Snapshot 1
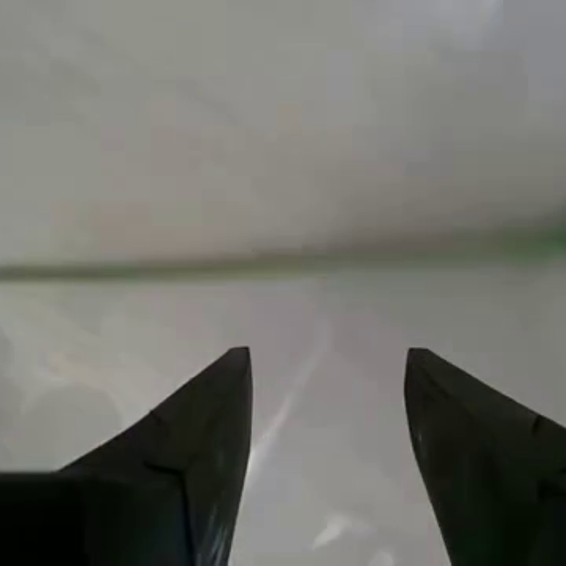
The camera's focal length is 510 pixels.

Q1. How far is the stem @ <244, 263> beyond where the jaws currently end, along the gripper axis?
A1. 0.065 meters.

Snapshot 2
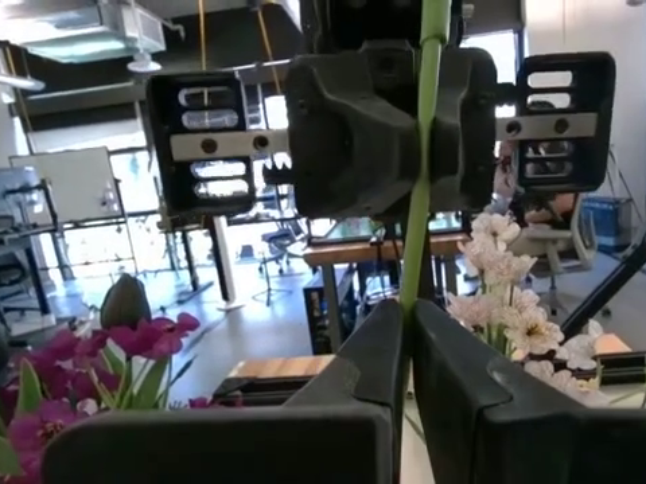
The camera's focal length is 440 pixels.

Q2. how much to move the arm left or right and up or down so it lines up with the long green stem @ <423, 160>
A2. Right: 0.005 meters; up: 0.037 meters.

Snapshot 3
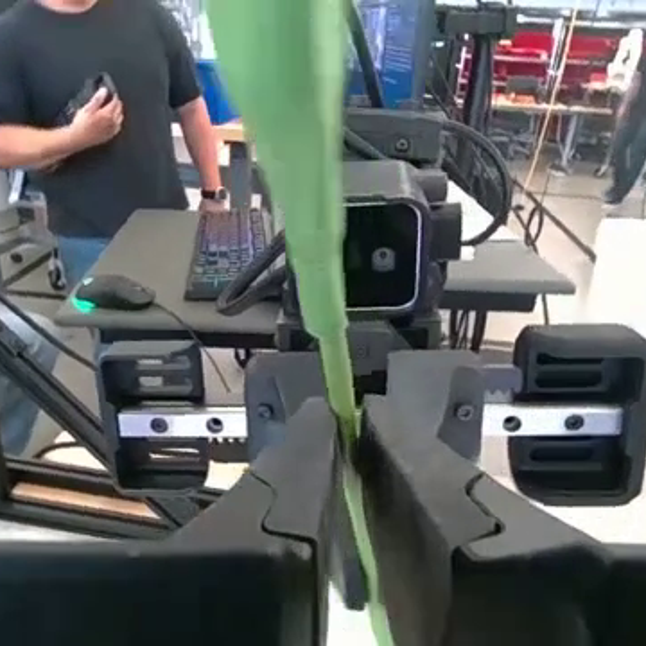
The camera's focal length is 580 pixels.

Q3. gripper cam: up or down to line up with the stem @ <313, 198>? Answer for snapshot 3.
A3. Up.

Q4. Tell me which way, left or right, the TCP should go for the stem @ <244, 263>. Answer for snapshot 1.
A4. Left.

